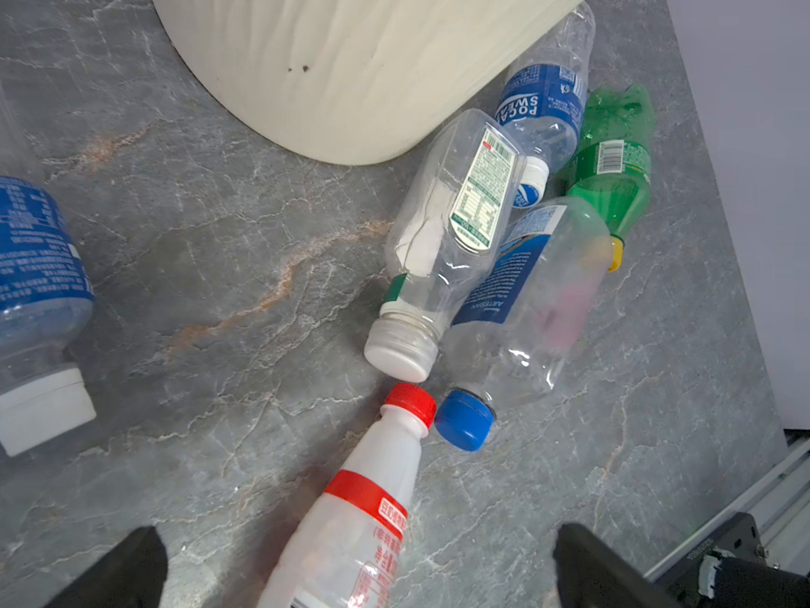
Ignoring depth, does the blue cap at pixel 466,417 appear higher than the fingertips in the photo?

yes

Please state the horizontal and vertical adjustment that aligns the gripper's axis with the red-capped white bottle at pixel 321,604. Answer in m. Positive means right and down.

-0.011, 0.087

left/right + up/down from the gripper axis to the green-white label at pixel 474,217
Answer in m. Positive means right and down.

0.075, -0.036

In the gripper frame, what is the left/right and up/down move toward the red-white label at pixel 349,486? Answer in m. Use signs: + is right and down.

0.001, 0.070

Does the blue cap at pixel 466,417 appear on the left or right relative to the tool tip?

right

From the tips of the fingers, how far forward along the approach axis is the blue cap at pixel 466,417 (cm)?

12.0

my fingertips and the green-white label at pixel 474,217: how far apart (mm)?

192

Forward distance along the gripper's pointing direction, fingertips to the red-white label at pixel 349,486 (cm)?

8.3

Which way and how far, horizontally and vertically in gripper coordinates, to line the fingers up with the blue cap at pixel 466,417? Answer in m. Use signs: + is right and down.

0.069, 0.059

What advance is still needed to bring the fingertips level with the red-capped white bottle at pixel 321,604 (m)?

0.040

